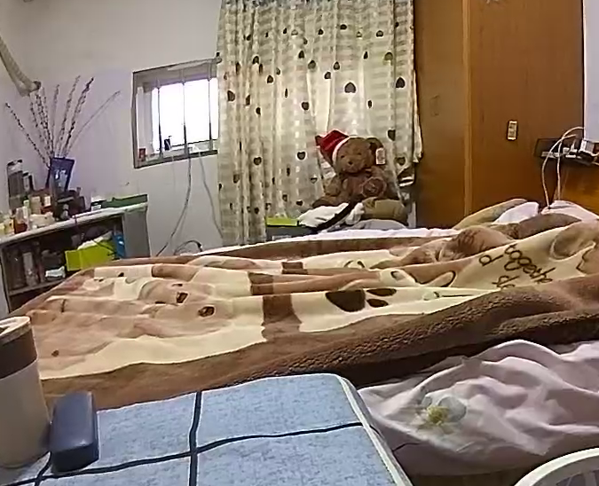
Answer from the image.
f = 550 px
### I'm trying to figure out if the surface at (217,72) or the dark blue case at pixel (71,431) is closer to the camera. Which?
The dark blue case at pixel (71,431)

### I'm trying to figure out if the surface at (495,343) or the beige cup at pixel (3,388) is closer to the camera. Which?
The beige cup at pixel (3,388)

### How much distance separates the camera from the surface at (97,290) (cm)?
152.7cm

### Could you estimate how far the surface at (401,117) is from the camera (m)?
2.819m

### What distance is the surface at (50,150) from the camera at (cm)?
276.6cm

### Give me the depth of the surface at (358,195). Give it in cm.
277.0cm

